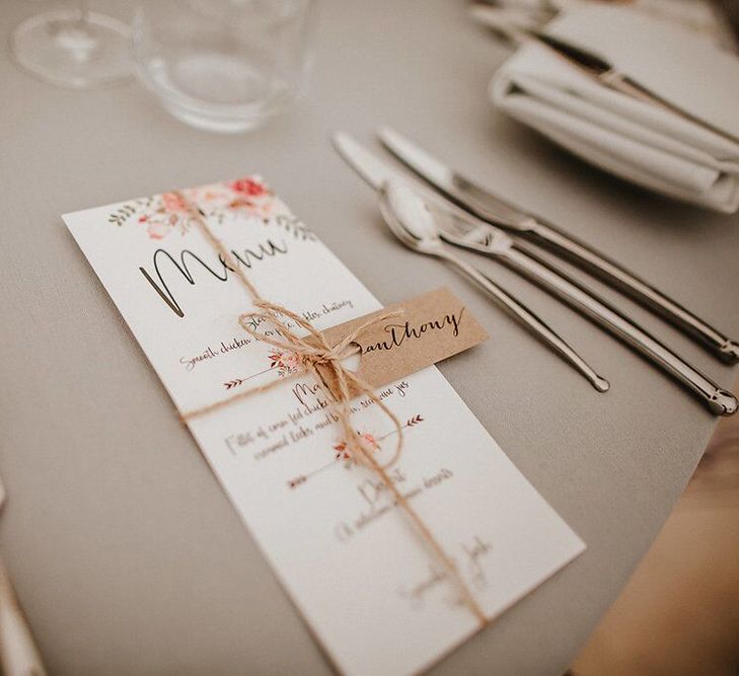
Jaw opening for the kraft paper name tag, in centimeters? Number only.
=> 2.6
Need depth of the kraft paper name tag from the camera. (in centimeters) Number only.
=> 29.4
